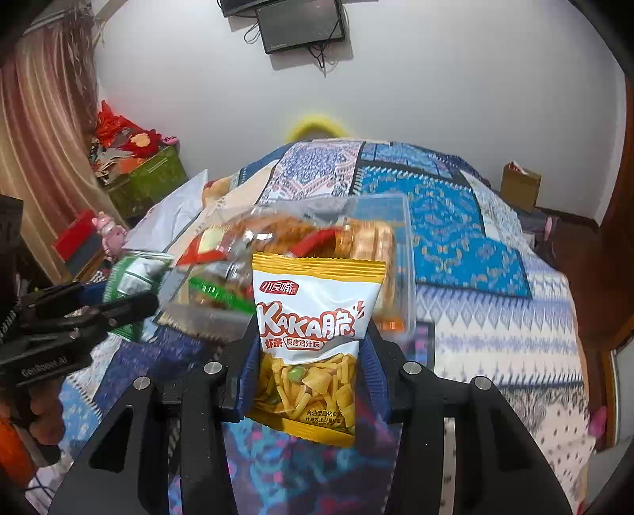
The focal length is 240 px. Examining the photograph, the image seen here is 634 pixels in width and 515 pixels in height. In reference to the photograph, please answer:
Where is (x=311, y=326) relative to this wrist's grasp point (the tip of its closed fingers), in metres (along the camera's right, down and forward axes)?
(-0.001, -0.010, -0.029)

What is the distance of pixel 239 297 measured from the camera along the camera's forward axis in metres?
0.226

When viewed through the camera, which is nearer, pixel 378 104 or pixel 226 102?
pixel 378 104

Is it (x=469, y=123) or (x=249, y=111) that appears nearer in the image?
(x=469, y=123)

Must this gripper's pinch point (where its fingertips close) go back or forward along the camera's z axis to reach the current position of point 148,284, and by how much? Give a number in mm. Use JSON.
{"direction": "forward", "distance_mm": 22}

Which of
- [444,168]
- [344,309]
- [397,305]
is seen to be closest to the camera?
[344,309]

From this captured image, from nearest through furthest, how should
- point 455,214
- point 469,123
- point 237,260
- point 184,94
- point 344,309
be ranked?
point 344,309
point 237,260
point 455,214
point 469,123
point 184,94

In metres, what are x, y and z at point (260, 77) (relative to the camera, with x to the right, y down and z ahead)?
(-0.265, -0.983, 1.014)

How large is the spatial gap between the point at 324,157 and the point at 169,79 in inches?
57.47

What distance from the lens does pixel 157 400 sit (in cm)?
6.1

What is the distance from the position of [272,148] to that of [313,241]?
132.8 cm

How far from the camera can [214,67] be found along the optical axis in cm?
98.5

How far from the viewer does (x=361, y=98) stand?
998 mm

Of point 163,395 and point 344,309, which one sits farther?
point 344,309

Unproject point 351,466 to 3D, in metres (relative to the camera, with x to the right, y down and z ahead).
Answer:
(0.032, 0.157, 0.139)

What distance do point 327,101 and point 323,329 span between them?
127.8 cm

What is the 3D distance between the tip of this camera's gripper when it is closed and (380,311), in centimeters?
5.3

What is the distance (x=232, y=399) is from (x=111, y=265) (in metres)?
1.121

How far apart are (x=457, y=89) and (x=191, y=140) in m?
1.605

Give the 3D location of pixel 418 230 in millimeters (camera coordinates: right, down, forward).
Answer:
(141, -41, 295)

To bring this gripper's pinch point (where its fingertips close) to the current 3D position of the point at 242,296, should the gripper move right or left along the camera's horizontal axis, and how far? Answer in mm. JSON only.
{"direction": "left", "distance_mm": 65}

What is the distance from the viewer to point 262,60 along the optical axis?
3.070ft

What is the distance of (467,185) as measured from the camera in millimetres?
387

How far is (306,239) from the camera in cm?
19.1

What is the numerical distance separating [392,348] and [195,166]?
181.0 cm

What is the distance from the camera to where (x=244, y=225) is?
0.240 meters

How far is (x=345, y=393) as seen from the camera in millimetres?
89
